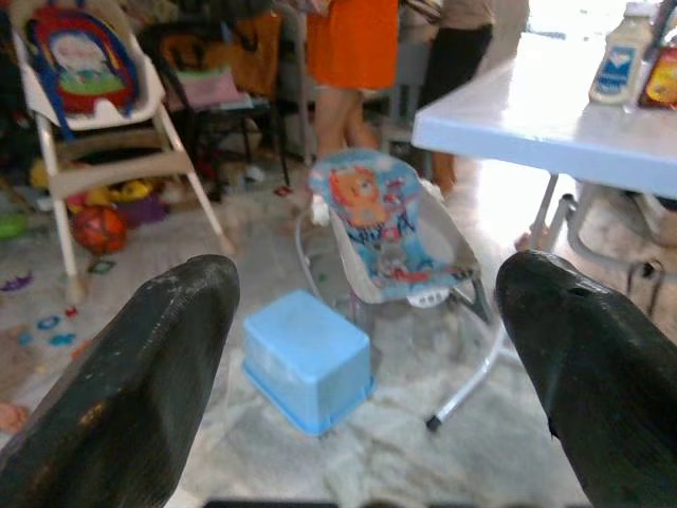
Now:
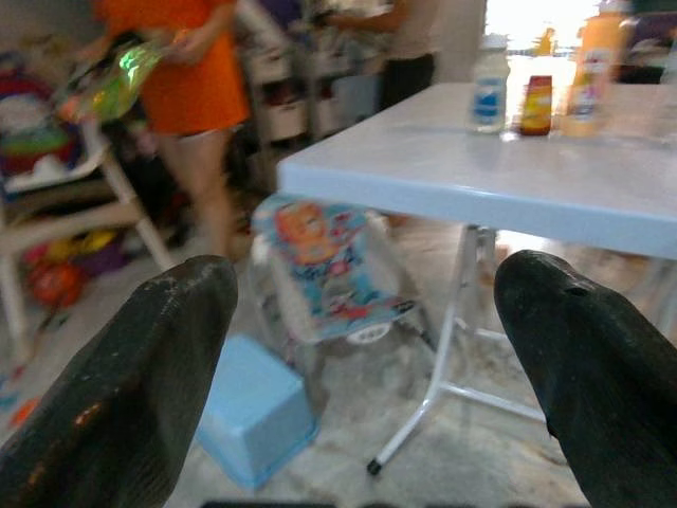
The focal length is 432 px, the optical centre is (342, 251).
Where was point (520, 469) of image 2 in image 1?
hidden
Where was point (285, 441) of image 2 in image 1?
[348, 394]
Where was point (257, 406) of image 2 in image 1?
[327, 358]
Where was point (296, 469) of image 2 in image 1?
[357, 420]
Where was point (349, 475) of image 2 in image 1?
[409, 429]
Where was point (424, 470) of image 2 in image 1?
[479, 429]
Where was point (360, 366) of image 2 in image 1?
[410, 330]
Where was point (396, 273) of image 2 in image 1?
[451, 242]
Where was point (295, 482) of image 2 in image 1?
[357, 432]
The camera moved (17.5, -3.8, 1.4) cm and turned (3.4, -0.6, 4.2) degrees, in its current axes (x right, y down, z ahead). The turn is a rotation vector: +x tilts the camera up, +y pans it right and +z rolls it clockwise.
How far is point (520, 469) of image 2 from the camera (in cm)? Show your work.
Match in image 1: hidden, so can't triangulate
Estimated depth ≈ 93.3 cm
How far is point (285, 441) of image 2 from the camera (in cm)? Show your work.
Match in image 1: (348, 394)
Lens distortion: small
Corrected for the turn = (348, 394) rotated by (-3.4, 0.6, -4.2) degrees = (364, 422)
Disparity in x = 364 - 285 = 79 px
Pixels from centre = 364 - 342 = 22 px
Depth = (focal length * move right - pixels from centre * move ahead) / disparity = (432 * 17.5 - 22 * 1.4) / 79 = (7560 - 30.8) / 79 = 7529.2 / 79 = 95.3 cm
